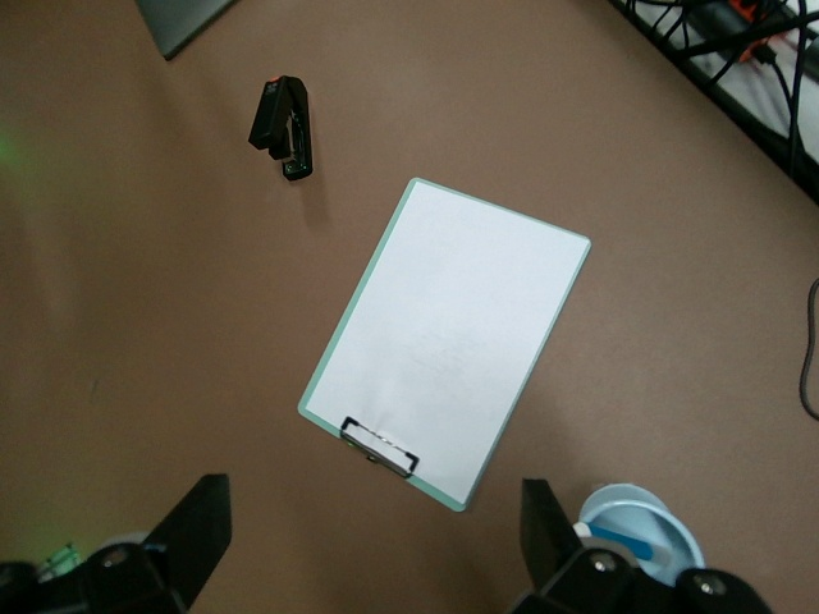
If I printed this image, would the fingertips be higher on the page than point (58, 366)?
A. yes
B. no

B. no

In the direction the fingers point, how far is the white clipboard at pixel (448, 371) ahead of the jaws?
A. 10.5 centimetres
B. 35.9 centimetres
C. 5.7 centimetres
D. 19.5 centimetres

B. 35.9 centimetres

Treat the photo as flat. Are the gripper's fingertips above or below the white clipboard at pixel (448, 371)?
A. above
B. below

B. below

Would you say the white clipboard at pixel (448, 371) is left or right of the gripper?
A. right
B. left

A. right

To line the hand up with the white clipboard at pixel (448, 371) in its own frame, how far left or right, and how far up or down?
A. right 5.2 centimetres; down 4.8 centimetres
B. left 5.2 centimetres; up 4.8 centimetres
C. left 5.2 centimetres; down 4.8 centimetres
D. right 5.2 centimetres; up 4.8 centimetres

A. right 5.2 centimetres; down 4.8 centimetres

